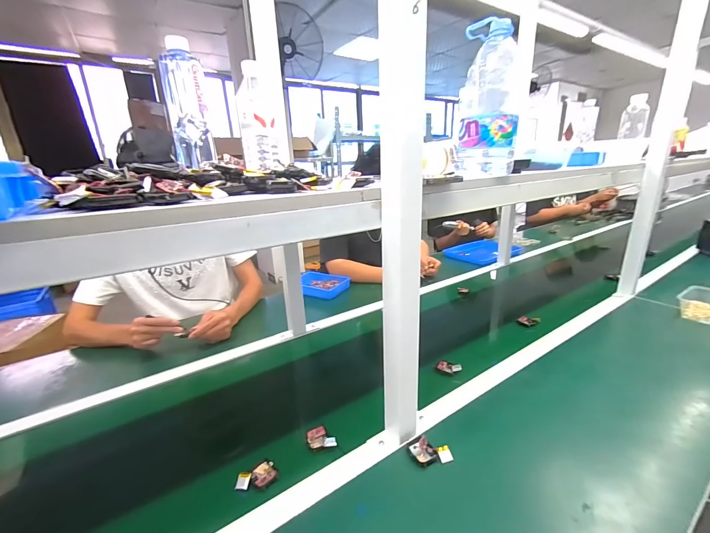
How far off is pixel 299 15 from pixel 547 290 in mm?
2539

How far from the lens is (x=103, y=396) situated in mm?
682

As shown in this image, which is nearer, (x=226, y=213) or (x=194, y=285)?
(x=226, y=213)

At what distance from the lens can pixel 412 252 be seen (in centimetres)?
43.4

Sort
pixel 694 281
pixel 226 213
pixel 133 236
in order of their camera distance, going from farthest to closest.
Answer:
1. pixel 694 281
2. pixel 226 213
3. pixel 133 236

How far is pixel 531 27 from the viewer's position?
106.2 centimetres

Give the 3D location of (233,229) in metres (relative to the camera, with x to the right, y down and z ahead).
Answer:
(-0.130, -0.040, 0.335)

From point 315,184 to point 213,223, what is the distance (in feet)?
0.48

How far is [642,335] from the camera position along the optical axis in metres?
0.90

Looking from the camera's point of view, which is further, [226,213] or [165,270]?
[165,270]

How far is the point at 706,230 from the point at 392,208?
1.59m

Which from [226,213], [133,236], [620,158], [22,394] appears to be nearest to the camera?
[133,236]

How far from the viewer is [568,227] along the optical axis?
1729 mm

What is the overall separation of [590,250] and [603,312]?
1818mm

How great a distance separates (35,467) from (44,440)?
12.4cm

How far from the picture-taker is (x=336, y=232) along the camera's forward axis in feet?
1.35

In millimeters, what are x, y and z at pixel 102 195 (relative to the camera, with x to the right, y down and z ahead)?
(-229, -65, 285)

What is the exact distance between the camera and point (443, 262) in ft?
4.54

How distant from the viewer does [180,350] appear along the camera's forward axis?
850 mm

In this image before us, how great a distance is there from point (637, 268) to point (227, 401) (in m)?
1.35

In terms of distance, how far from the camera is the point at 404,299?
441 millimetres

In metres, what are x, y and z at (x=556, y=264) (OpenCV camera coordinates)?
(1.418, -0.012, 2.215)

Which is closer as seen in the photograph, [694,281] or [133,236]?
[133,236]
